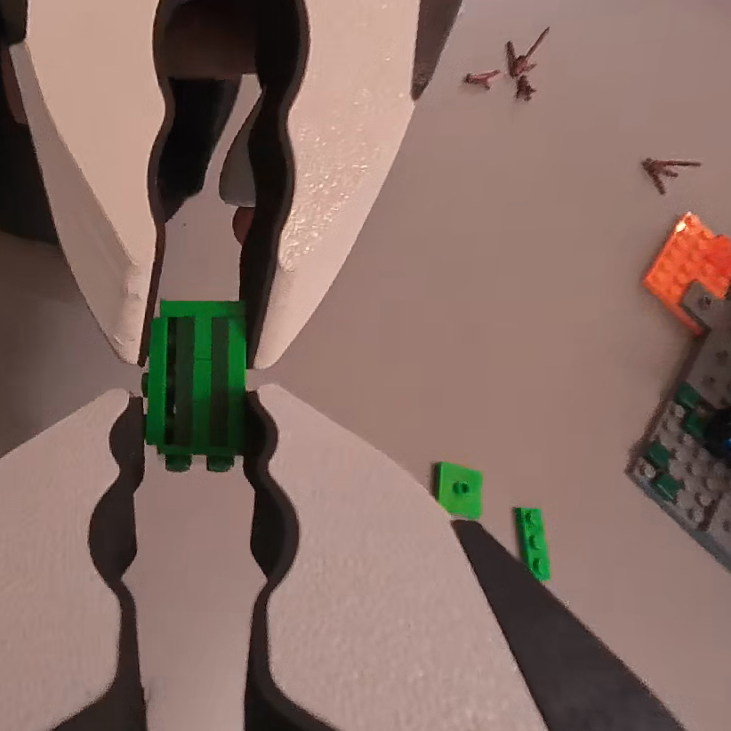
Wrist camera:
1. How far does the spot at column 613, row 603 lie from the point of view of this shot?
10.3 inches
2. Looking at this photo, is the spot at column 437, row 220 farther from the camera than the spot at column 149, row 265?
Yes
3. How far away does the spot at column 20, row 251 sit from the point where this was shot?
7.9 inches
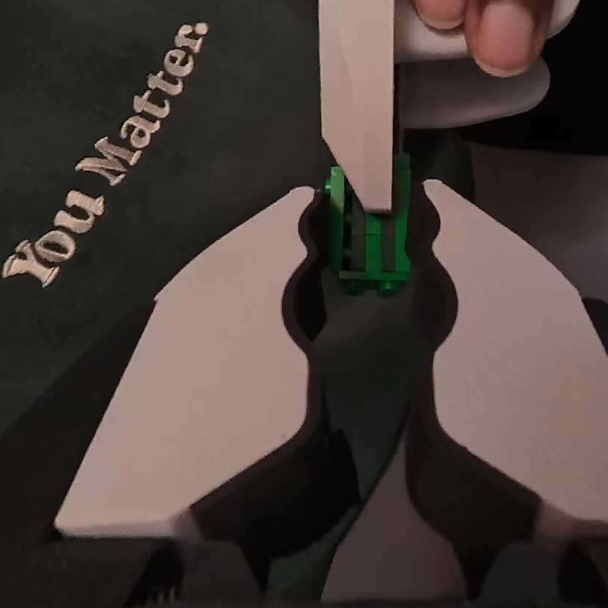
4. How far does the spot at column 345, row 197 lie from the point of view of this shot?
5.2 inches
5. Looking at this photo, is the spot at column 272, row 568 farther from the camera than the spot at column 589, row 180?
Yes
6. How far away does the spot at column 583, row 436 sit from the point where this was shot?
2.8 inches
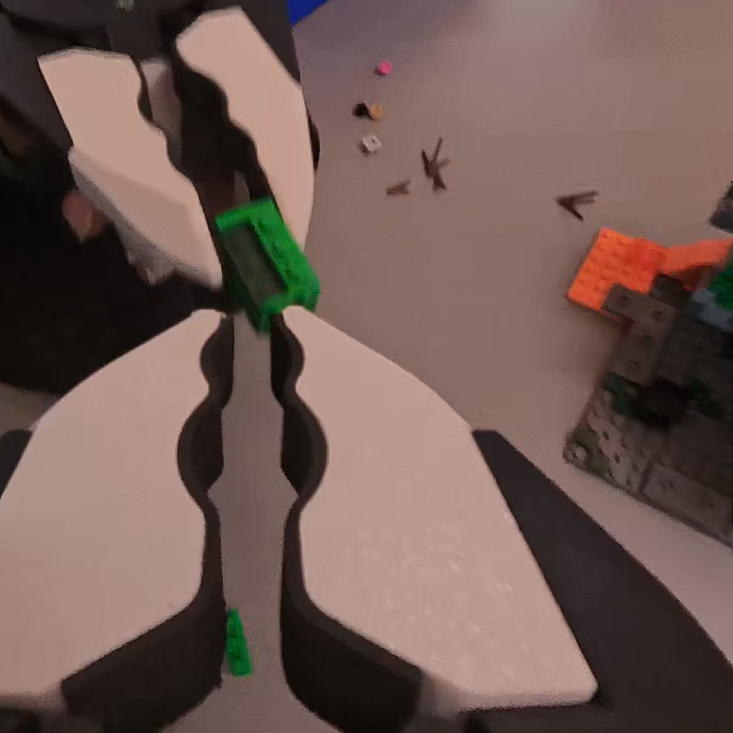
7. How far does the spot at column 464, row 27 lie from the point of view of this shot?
18.1 inches
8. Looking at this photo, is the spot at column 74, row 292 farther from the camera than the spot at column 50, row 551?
Yes
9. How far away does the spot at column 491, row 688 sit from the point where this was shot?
2.6 inches
